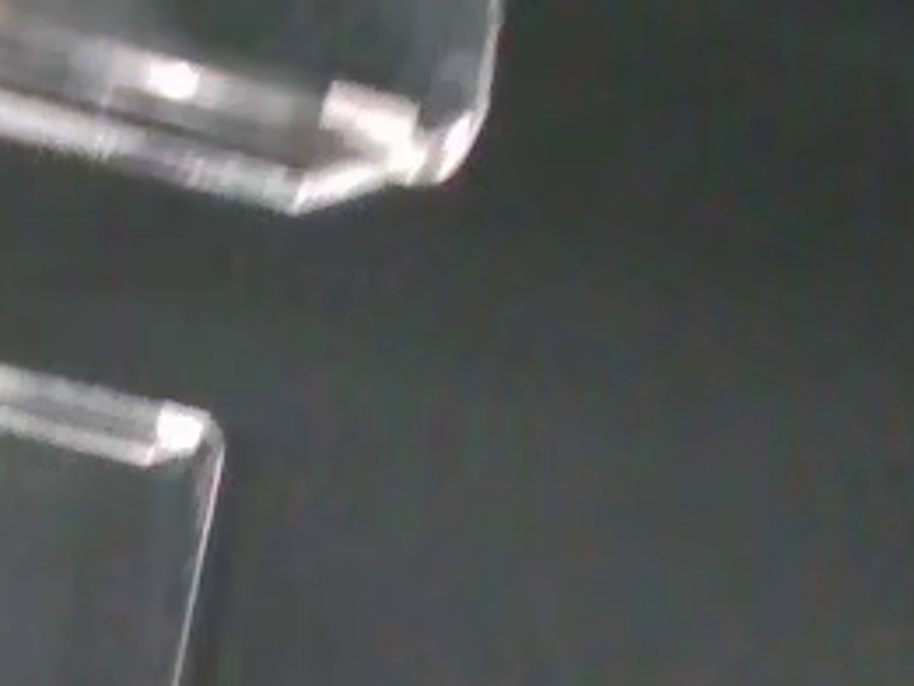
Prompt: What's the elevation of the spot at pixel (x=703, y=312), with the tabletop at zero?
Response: It's 0.0 centimetres up.

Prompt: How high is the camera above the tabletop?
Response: The camera is at 31.8 centimetres.

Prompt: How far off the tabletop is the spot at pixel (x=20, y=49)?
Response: It's 18.5 centimetres up.

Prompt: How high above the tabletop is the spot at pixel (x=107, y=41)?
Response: It's 18.7 centimetres up.

